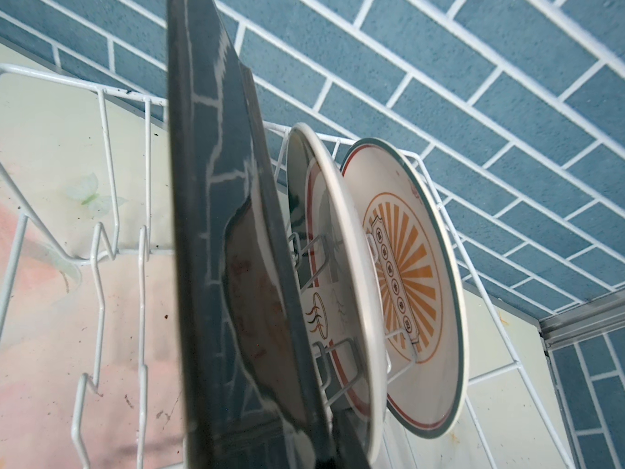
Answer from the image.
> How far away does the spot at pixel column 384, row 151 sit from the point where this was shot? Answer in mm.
185 mm
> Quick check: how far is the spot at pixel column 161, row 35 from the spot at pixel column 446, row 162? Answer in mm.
323 mm
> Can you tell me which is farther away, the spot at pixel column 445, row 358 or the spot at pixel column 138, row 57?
the spot at pixel column 138, row 57
